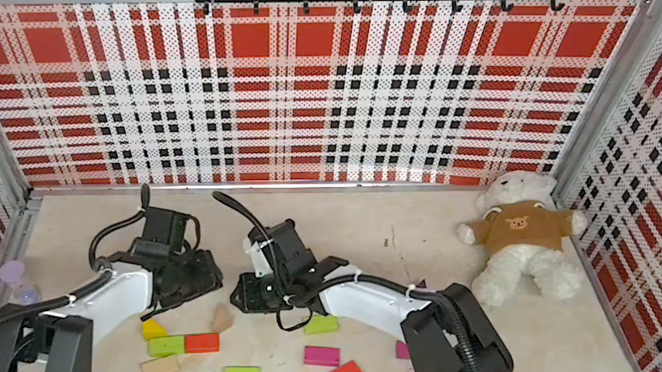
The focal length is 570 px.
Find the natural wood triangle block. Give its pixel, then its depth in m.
(222, 317), 1.028 m
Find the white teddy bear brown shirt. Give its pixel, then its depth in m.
(520, 231), 1.058 m
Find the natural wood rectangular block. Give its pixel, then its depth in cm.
(150, 368), 95.9 cm
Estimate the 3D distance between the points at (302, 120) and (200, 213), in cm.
43.3
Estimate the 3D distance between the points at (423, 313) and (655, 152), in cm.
63.7
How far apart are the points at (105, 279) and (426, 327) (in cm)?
36.0
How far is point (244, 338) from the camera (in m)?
1.01
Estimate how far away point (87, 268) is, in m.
1.11
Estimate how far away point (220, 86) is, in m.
1.10
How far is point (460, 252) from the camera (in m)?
1.12
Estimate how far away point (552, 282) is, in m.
0.97
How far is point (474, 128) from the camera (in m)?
1.19
